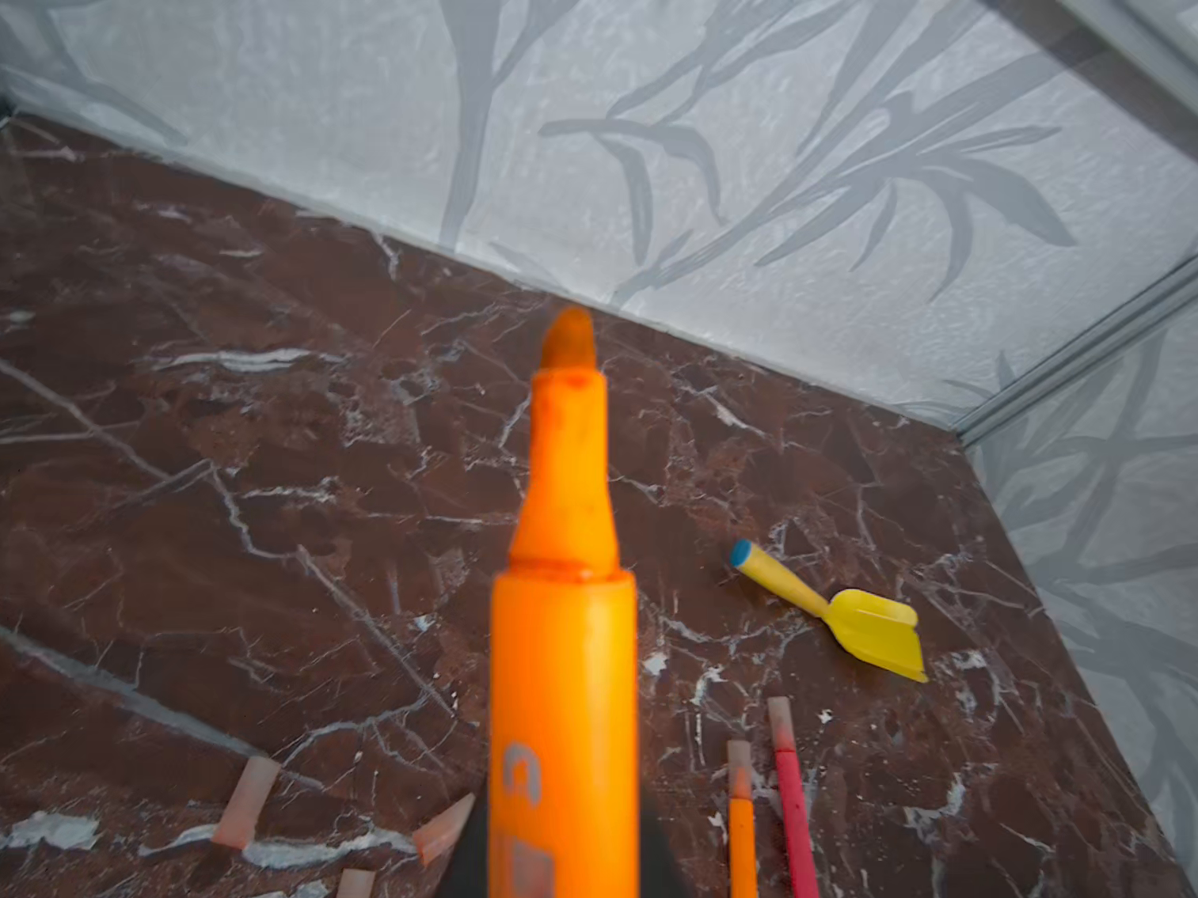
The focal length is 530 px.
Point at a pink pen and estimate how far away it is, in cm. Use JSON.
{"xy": [797, 822], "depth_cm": 36.7}
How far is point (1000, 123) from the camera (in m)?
0.513
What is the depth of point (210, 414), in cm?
36.6
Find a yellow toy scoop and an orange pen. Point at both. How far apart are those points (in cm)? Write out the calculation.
Yellow toy scoop: pixel (871, 624), depth ≈ 49.8 cm
Orange pen: pixel (538, 743), depth ≈ 4.9 cm
Offset in the image plane ≈ 30.8 cm
Depth offset = 49.8 − 4.9 = 44.9 cm
Straight-line distance = √(offset in the image plane² + depth offset²) = √(30.8² + 44.9²) = 54.4 cm
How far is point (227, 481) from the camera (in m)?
0.348
